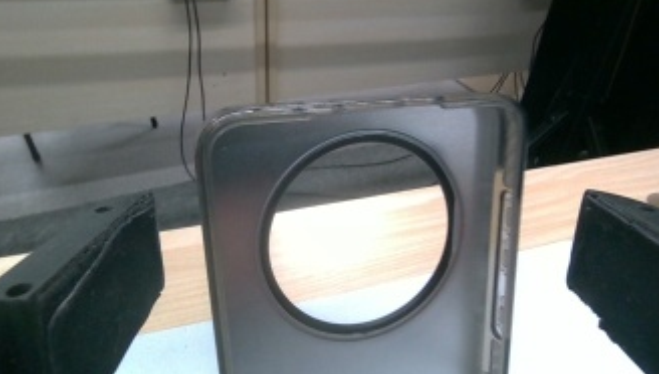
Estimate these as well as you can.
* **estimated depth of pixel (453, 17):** 5.0 feet
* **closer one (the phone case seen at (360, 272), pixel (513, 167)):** Pixel (513, 167)
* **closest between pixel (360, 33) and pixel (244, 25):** Pixel (244, 25)
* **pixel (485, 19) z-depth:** 5.2 feet
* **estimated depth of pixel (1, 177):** 4.8 feet
